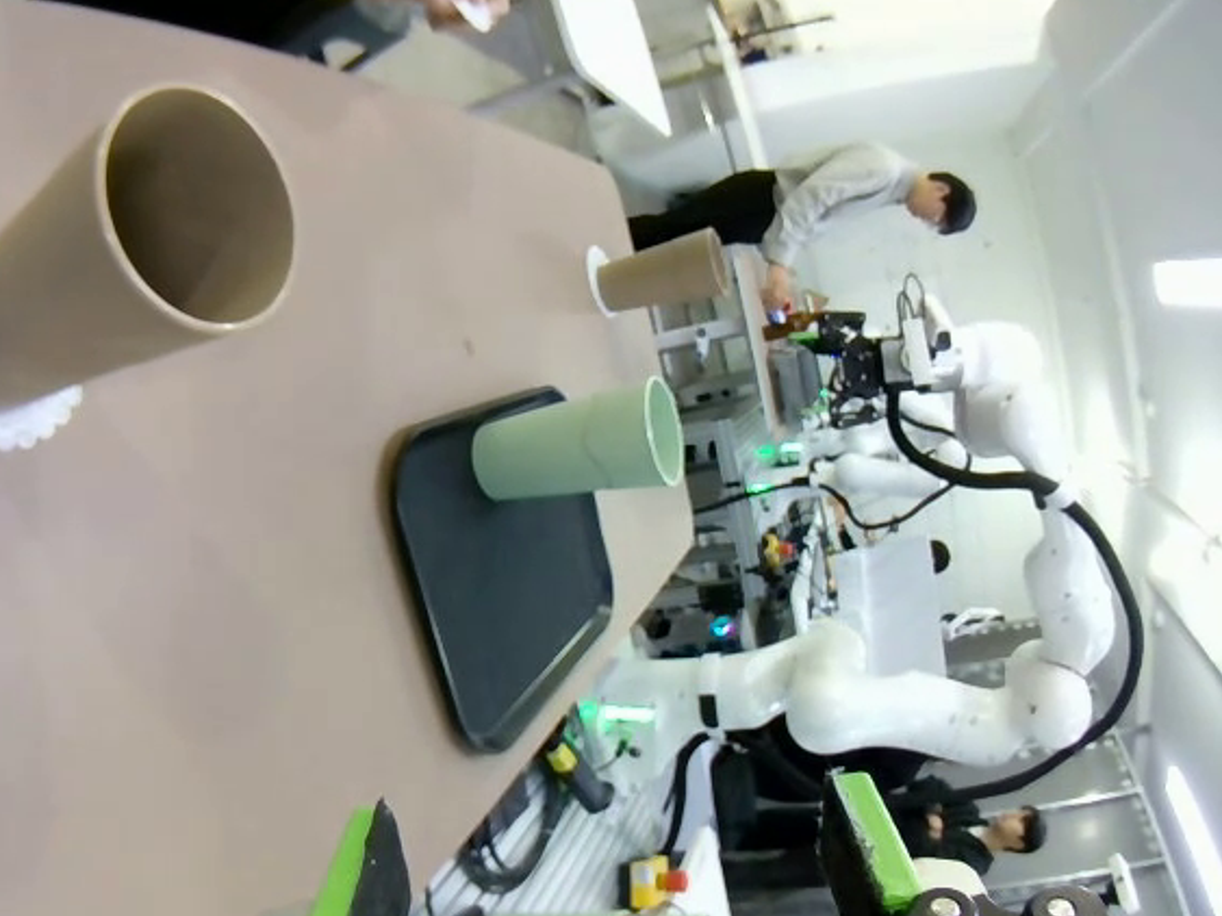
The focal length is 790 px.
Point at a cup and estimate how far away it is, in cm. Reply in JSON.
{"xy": [617, 439], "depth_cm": 58.5}
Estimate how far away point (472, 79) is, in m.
2.64
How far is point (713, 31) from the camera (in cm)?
325.4
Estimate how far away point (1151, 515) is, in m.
3.34
